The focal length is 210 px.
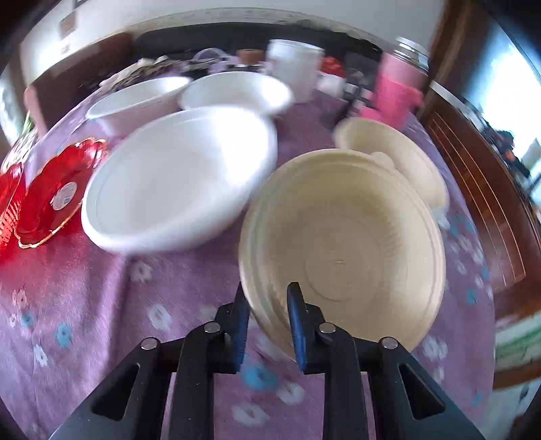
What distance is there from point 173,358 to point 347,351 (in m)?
0.064

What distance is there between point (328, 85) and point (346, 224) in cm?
37.1

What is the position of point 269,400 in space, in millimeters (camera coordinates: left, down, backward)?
(-2, 117, -111)

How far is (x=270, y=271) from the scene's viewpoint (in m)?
0.121

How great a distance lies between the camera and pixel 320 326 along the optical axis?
0.077 metres

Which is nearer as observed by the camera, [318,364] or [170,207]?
[318,364]

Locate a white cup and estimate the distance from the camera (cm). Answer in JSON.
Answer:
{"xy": [294, 67], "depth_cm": 24.7}

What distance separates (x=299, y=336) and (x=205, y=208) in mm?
80

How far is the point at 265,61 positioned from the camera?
0.806 ft

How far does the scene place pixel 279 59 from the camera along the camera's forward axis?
23.5 centimetres

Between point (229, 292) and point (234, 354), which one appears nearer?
point (234, 354)

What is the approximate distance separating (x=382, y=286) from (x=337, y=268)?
0.134 ft

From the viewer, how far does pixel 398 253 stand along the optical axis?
0.142 m

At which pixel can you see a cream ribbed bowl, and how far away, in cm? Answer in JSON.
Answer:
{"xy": [345, 243], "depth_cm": 15.3}

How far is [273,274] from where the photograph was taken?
0.124m

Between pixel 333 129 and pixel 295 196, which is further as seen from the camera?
pixel 333 129

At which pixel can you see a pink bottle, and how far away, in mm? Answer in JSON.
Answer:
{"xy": [396, 91], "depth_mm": 211}

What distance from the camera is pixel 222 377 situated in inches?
4.60

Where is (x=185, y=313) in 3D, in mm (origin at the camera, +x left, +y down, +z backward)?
(60, 58, -135)

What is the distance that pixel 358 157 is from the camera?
135mm
